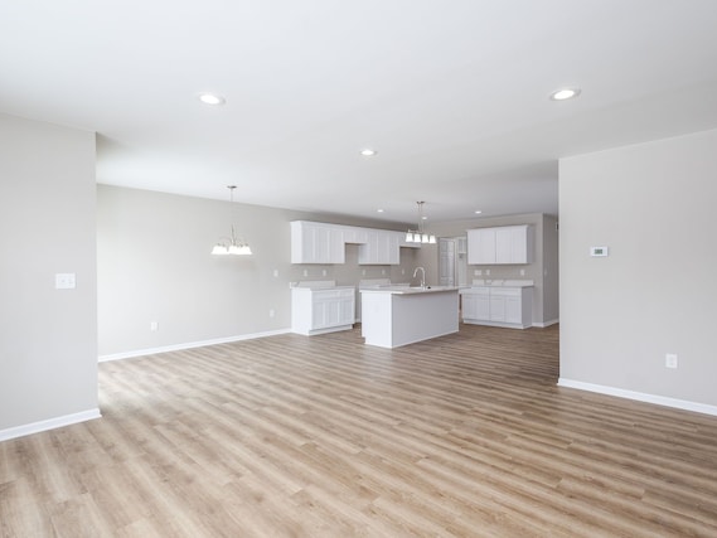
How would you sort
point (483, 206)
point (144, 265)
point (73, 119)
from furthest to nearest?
point (483, 206)
point (144, 265)
point (73, 119)

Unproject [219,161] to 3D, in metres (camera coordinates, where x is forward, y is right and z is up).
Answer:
(4.32, -1.52, 1.18)

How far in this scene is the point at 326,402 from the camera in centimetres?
368

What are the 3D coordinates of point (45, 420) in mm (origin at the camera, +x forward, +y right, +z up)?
(3178, -2489, -1207)

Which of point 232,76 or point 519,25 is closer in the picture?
point 519,25

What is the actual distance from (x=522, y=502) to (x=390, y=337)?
4079mm

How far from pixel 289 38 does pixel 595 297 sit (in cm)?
363

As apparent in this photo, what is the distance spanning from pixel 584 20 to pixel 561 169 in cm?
251

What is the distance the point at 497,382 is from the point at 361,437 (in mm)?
2001

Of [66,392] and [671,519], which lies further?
[66,392]

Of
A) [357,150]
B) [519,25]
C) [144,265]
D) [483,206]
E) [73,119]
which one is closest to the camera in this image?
[519,25]

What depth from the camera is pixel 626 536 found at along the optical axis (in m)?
1.77

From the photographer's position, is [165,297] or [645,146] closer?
[645,146]

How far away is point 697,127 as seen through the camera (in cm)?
315

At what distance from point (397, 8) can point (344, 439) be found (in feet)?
8.91

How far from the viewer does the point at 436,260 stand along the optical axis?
10615mm

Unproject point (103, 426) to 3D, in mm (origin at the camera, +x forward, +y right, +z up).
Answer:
(3226, -2068, -1283)

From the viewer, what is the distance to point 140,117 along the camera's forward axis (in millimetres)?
3090

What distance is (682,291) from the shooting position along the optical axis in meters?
3.37

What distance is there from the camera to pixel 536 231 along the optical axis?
322 inches

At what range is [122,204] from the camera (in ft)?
18.5

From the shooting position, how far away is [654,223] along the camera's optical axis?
138 inches

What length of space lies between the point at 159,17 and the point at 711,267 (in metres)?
4.36
